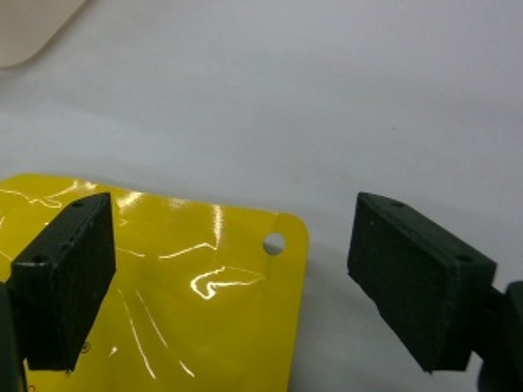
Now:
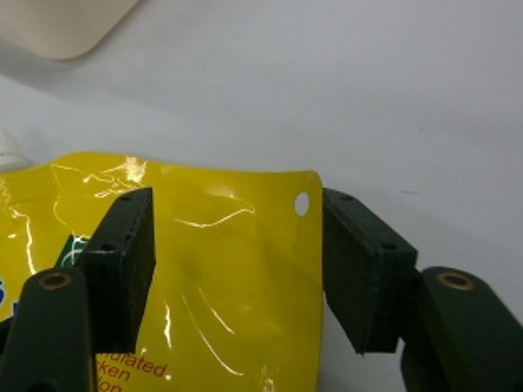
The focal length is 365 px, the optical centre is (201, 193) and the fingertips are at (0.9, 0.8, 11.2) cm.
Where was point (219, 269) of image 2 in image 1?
[177, 301]
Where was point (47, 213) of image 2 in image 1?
out of view
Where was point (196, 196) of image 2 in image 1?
[153, 222]
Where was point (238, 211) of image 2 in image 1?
[198, 246]
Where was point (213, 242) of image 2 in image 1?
[171, 271]
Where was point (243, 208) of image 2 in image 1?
[205, 242]
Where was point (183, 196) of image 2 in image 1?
[138, 223]
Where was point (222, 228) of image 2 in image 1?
[178, 261]
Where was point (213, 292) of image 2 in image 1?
[168, 331]
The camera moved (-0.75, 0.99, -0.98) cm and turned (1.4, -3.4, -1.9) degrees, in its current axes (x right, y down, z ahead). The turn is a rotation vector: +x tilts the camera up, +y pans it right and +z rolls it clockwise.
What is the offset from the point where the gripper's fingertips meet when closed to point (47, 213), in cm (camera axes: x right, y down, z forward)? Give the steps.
Match in image 1: out of view, so can't triangulate
Depth ≈ 13.5 cm
Right of the camera = (x - centre x) × depth / focal length = (47 - 201) × 13.5 / 365 = -5.7 cm
Down from the camera = (y - centre y) × depth / focal length = (213 - 193) × 13.5 / 365 = 0.7 cm
Offset = (right, down, depth) - fingertips = (-5.7, 0.7, 13.5) - (0.9, 0.8, 11.2) = (-6.6, -0.1, 2.3) cm
Between the fingers? no
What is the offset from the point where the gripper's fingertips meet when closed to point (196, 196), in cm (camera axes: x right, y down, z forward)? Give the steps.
Match in image 1: (153, 222)
Lens distortion: small
With the camera's turn undone = (153, 222) rotated by (-1.4, 3.4, 1.9) degrees = (174, 230)
Shift in y = 230 - 196 = 34 px
Pixels from centre = 230 - 193 = 37 px
Depth = (focal length × move down - pixels from centre × move ahead) / shift = (365 × 0.99 - 37 × (-0.98)) / 34 = (361.35 - (-36.26)) / 34 = 397.61 / 34 = 11.7 cm
Right of the camera = (x - centre x) × depth / focal length = (196 - 201) × 11.7 / 365 = -0.2 cm
Down from the camera = (y - centre y) × depth / focal length = (196 - 193) × 11.7 / 365 = 0.1 cm
Offset = (right, down, depth) - fingertips = (-0.2, 0.1, 11.7) - (0.9, 0.8, 11.2) = (-1.1, -0.7, 0.5) cm
Between the fingers? maybe
